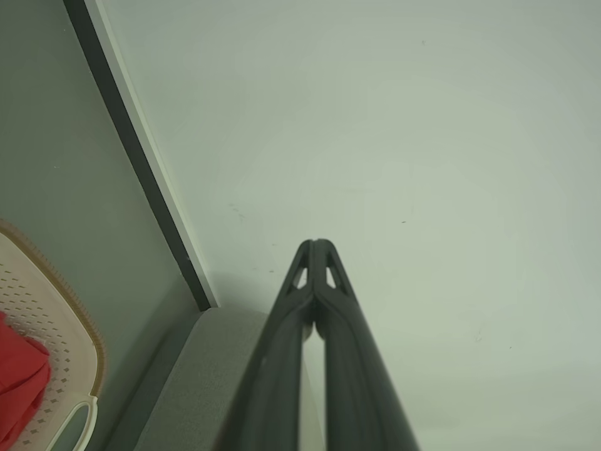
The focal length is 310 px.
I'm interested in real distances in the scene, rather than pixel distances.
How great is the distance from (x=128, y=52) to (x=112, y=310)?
50.5 centimetres

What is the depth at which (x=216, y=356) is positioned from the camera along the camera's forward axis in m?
0.669

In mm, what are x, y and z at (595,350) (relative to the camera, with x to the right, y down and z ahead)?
(837, 353, 771)

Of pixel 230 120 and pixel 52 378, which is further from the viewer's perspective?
pixel 230 120

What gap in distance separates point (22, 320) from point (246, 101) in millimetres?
477

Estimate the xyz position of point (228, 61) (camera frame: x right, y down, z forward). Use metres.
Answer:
(-0.126, -0.289, 0.544)

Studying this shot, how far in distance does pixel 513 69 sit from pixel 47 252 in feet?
2.809

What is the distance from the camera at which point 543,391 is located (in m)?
0.884

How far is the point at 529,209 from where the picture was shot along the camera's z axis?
0.636 m

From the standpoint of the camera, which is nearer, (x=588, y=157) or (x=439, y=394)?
(x=588, y=157)

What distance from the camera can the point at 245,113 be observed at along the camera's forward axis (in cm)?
59.0

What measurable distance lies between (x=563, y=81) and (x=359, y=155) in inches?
15.00

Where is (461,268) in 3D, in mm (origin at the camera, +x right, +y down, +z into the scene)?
(403, 107, 730)

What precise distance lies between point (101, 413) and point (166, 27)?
730 millimetres

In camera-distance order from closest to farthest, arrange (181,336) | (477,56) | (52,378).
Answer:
(52,378), (477,56), (181,336)

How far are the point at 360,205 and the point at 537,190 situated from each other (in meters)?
0.374

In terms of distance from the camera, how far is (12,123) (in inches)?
18.13

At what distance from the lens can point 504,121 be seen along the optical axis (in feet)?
1.818

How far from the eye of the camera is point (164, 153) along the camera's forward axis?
0.641 metres

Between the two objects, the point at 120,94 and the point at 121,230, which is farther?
the point at 121,230

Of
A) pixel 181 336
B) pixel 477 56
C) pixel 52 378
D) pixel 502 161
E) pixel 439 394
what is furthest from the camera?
pixel 439 394

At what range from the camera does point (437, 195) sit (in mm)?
647

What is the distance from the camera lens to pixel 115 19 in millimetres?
519
